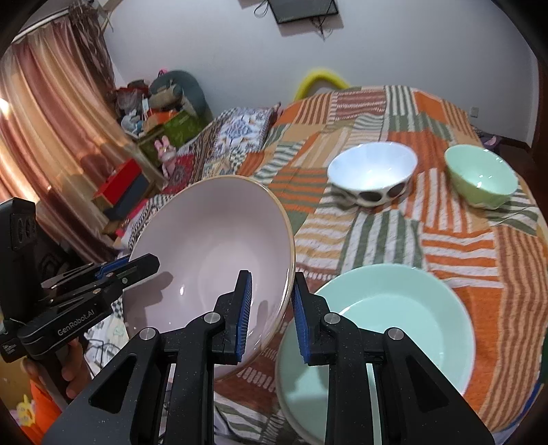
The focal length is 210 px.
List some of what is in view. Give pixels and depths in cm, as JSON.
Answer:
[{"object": "mint plate", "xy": [402, 305], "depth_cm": 16.9}, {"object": "pink bowl", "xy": [213, 253], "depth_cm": 19.4}]

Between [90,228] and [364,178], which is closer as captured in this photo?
[364,178]

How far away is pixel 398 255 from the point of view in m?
0.205

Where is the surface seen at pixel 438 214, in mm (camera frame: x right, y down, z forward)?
(239, -19, 227)

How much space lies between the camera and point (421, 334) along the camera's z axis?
141 mm

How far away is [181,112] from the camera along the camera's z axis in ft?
4.393

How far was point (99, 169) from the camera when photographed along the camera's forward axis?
1198mm

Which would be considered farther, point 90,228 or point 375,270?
point 90,228

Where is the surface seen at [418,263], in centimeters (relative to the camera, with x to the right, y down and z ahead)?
(16.4, 3.9, 18.7)

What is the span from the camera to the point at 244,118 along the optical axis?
2.436ft

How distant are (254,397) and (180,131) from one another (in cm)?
160.9

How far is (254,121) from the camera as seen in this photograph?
28.83 inches

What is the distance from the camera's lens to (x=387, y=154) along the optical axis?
0.308 meters

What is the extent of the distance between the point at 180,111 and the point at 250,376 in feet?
5.539

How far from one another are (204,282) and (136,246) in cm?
7.7

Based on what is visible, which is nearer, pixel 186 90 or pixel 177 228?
pixel 177 228

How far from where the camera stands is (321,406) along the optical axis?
0.441 ft

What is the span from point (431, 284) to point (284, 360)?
6.34 inches
